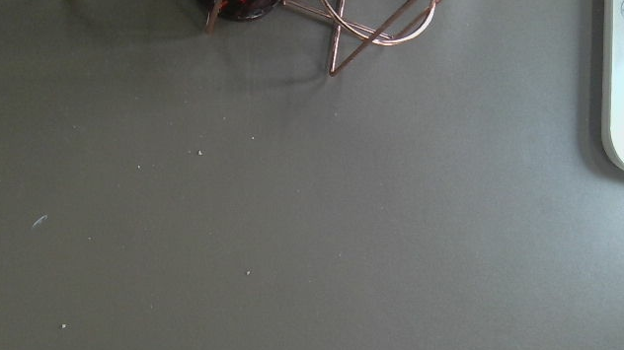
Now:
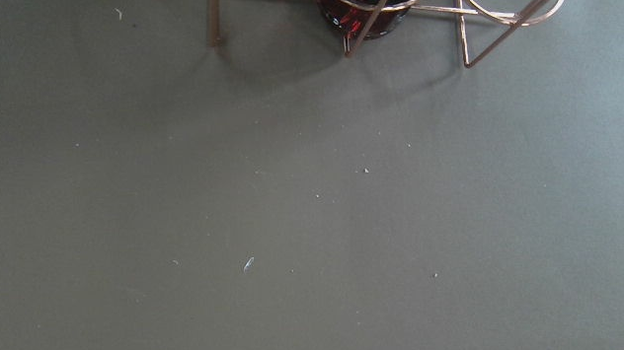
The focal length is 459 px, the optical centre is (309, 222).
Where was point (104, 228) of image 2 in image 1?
out of view
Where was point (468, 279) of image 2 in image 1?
[282, 283]
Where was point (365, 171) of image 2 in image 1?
[199, 153]
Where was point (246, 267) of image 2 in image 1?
[35, 224]
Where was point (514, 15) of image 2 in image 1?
[392, 37]
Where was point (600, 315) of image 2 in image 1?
[405, 342]
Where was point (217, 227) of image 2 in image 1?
[13, 174]
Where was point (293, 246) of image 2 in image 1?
[98, 213]
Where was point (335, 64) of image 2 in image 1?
[193, 37]
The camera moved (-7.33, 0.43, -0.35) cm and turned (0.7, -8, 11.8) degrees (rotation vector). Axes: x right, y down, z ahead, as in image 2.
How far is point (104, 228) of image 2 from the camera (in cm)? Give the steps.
In image 1: out of view, so can't triangulate
Depth ≈ 26.5 cm
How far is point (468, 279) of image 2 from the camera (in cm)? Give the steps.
In image 1: (282, 283)
Lens distortion: small
Corrected for the turn = (282, 283) rotated by (-0.7, 8, -11.8) degrees = (359, 287)
Parallax in x = 359 - 468 = -109 px
Pixels from centre = 359 - 309 = 50 px
Depth = (focal length · move right - pixels from centre · move ahead) / parallax = (459 · (-7.33) - 50 · (-0.35)) / (-109) = (-3364.47 - (-17.5)) / (-109) = -3346.97 / (-109) = 30.7 cm
